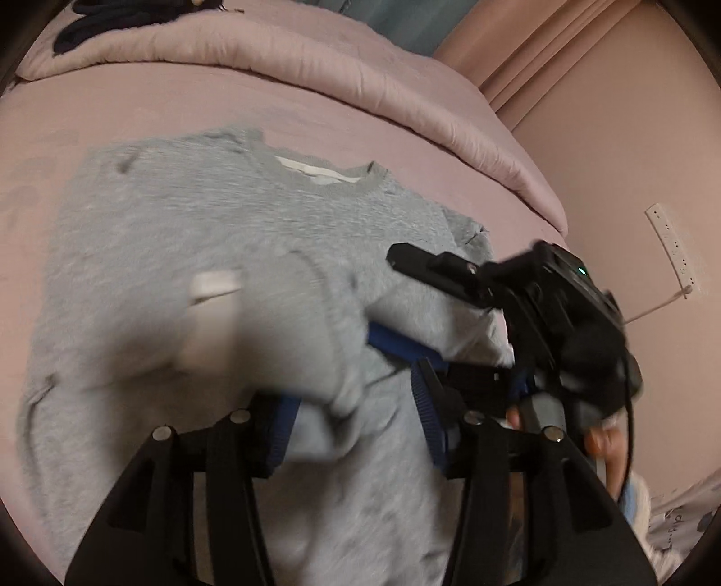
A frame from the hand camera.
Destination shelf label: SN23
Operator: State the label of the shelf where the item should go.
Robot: Shelf SN23
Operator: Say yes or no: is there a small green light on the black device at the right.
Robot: Yes, a small green light is visible on top of it.
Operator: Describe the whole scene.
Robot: A grey sweatshirt is spread out on pink bedding, with part of it lifted and blurred in front of the camera. Black gripper jaws with blue pads frame the bottom of the view, and a second black device is held by a hand on the right. Behind them are a pink wall, a curtain and a thick fold of pink bedding.
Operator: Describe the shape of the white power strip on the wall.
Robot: It is a long, narrow rectangle.
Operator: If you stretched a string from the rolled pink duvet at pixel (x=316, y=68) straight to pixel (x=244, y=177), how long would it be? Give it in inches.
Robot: 10.2
